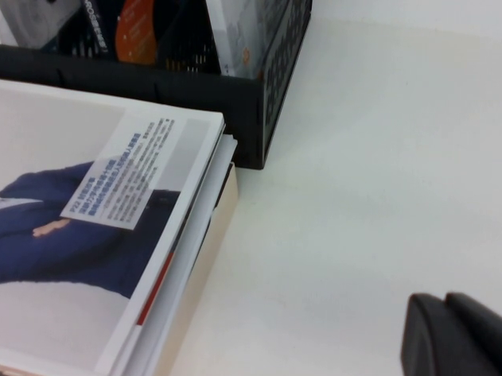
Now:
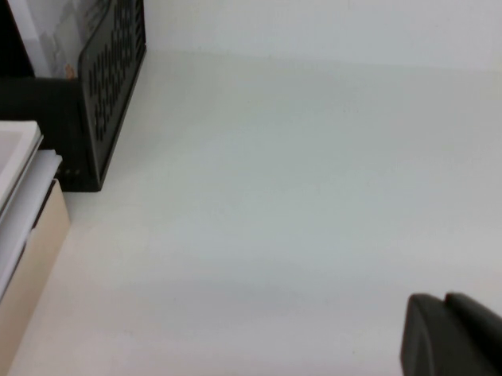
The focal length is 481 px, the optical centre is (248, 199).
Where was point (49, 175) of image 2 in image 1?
[228, 158]
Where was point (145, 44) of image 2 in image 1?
[310, 12]
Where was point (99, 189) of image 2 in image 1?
[262, 167]
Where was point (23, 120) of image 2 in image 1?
[212, 111]
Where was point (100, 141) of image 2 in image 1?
[268, 124]
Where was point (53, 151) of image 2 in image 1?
[231, 136]
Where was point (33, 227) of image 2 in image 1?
[215, 206]
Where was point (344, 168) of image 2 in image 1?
[499, 168]
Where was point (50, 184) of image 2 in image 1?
[228, 167]
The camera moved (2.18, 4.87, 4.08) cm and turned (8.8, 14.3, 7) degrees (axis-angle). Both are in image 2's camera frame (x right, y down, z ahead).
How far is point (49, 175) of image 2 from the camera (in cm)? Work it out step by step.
In image 1: (228, 158)
Lens distortion: small
Without the rotation = (228, 158) rotated by (-8.8, -14.3, -7) degrees = (103, 243)
Shift in y = 243 - 175 = 68 px
Pixels from centre = 243 - 199 = 44 px
Depth = (focal length · move down - pixels from centre · move ahead) / shift = (481 · 4.87 - 44 · 4.08) / 68 = (2342.47 - 179.52) / 68 = 2162.95 / 68 = 31.8 cm
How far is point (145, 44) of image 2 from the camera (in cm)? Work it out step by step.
In image 1: (310, 12)
Lens distortion: small
Without the rotation = (310, 12) rotated by (-8.8, -14.3, -7) degrees = (171, 94)
Shift in y = 94 - 44 = 50 px
Pixels from centre = 94 - 199 = -105 px
Depth = (focal length · move down - pixels from centre · move ahead) / shift = (481 · 4.87 - (-105) · 4.08) / 50 = (2342.47 - (-428.4)) / 50 = 2770.87 / 50 = 55.4 cm
